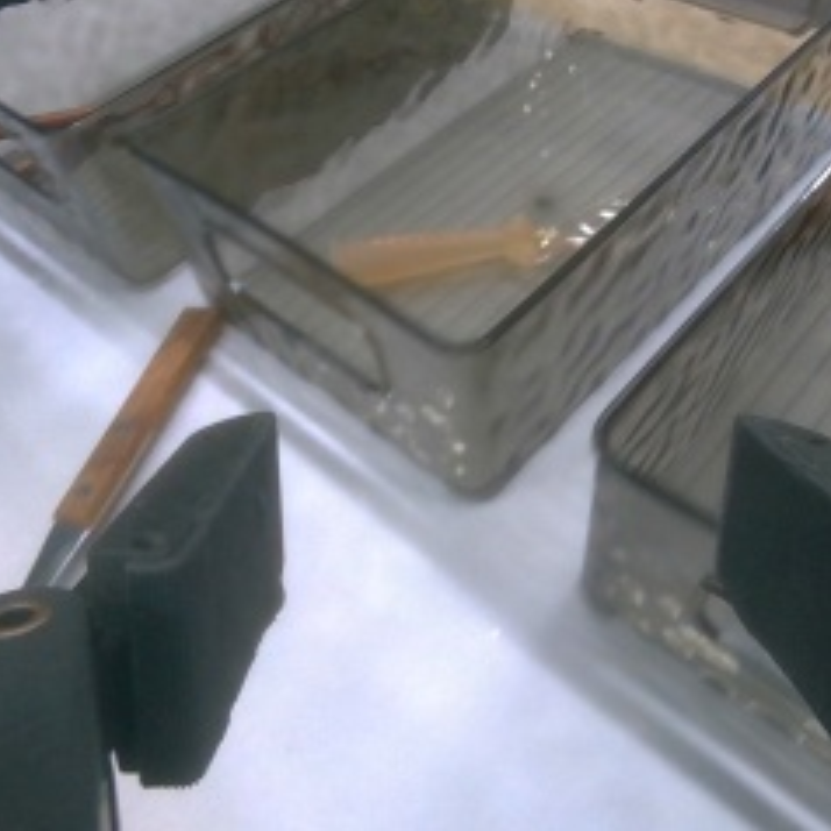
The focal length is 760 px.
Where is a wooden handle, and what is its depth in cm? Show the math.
Location: (141, 417)
Edge pixels: (72, 527), (208, 311)
Size in the image = sqrt((208 - 72)**2 + (527 - 311)**2) = 255 px
Real size ~ 9.5 cm
Distance = focal length * real size / size in the image = 760 * 9.5 / 255 = 28.3 cm
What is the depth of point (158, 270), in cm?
31.7
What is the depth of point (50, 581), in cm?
23.8
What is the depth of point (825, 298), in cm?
27.5
